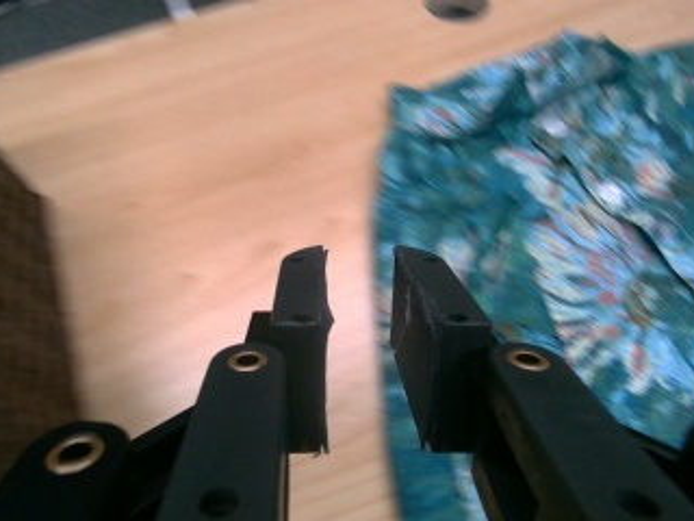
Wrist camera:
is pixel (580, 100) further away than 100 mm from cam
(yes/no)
yes
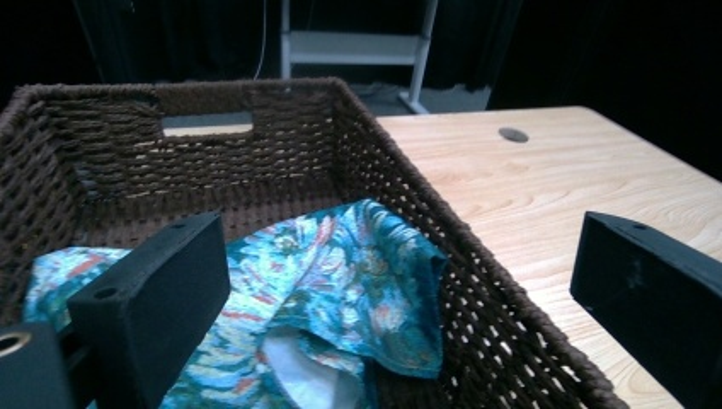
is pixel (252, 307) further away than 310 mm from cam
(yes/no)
no
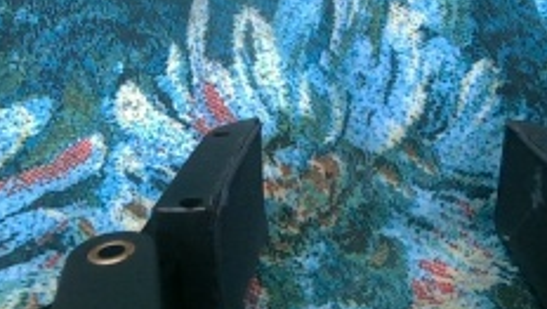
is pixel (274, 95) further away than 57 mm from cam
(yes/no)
yes
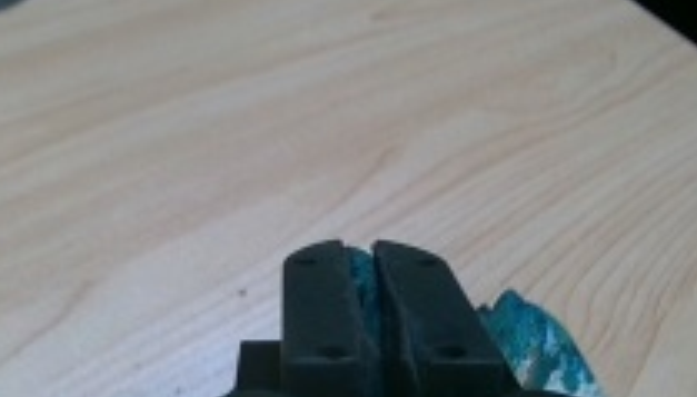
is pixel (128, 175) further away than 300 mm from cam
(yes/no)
no
